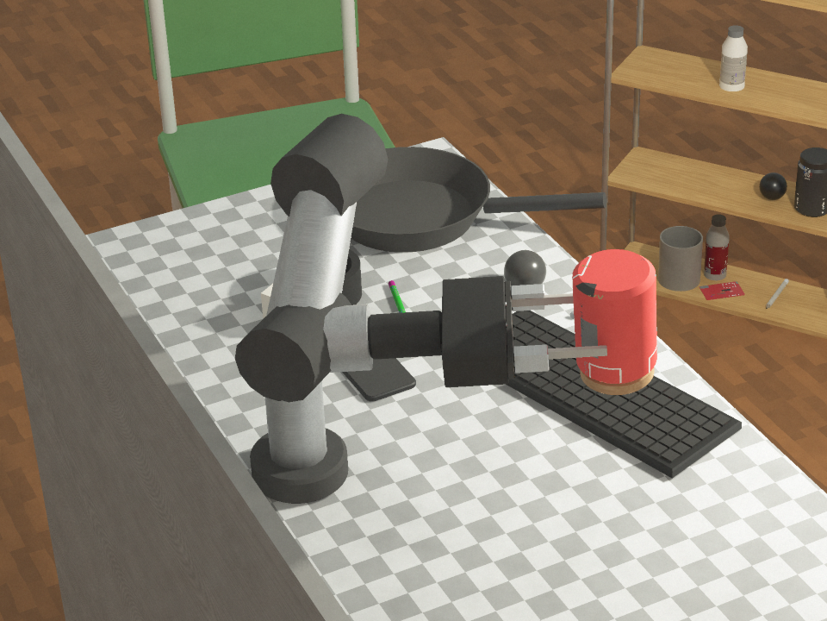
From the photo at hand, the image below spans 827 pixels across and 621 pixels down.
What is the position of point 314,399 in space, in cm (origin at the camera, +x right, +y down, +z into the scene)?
(-11.3, 10.1, 219.4)

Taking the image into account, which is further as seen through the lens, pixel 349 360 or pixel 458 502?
pixel 458 502

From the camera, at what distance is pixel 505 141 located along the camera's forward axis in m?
4.74

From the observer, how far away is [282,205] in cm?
200.6

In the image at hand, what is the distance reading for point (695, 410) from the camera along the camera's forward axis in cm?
233.5

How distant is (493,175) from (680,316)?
71.6 cm

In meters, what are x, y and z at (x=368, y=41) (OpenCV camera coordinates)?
(-0.122, -0.723, 5.213)

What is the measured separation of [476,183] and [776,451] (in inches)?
26.79

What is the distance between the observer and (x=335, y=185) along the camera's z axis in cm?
195.7

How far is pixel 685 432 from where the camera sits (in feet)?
7.55

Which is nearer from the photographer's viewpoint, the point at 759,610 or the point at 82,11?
the point at 759,610

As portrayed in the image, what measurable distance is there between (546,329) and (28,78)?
2937mm

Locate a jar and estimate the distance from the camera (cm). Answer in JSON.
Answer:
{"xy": [616, 320], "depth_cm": 189.1}

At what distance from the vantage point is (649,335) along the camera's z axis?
75.69 inches

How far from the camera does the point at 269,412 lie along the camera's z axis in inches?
87.02

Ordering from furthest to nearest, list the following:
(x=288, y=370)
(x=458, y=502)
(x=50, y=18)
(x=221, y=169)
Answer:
1. (x=50, y=18)
2. (x=221, y=169)
3. (x=458, y=502)
4. (x=288, y=370)

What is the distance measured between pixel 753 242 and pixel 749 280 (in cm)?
17.2

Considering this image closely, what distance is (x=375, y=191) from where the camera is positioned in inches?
110.59

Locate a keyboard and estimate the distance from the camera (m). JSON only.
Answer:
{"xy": [625, 421], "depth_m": 2.322}
